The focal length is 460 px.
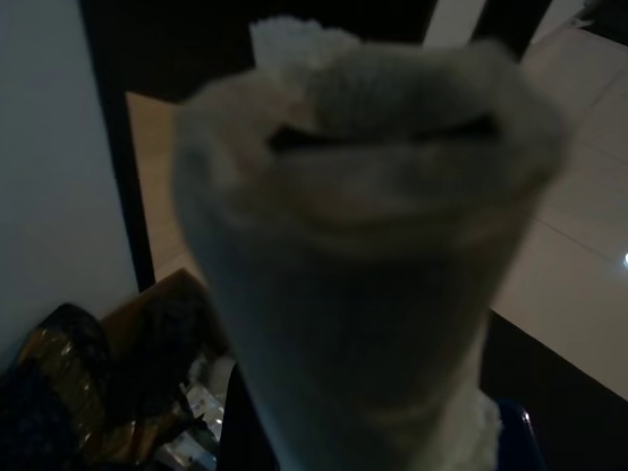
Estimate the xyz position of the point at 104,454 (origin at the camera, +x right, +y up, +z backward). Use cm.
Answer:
(-29.6, -31.0, -64.2)

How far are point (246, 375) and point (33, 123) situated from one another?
53.0 cm

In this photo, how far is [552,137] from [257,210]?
0.06 metres

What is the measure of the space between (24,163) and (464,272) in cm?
55.9

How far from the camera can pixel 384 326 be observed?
0.08m

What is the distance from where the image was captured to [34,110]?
492mm

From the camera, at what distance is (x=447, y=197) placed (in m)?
0.09

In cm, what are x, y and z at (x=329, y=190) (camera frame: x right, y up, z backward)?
(0.3, 0.9, -9.5)

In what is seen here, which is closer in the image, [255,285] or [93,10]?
[255,285]

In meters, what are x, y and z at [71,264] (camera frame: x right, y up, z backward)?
(-0.360, -0.043, -0.674)

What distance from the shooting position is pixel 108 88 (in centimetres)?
55.2

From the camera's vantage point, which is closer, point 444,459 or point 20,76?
point 444,459

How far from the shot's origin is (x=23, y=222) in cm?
56.2

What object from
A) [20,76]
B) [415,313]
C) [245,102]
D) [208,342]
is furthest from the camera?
[208,342]

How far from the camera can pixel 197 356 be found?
3.022 feet

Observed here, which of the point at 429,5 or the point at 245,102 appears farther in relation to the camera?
the point at 429,5

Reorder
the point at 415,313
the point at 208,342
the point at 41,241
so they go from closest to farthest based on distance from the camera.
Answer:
the point at 415,313 < the point at 41,241 < the point at 208,342

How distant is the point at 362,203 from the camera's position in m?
0.10

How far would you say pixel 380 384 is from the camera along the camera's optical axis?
0.258 ft

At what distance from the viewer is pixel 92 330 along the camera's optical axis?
680 mm

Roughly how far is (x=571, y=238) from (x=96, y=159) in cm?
133.4

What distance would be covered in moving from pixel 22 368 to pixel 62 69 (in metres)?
0.41

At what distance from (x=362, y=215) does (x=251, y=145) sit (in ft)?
0.09
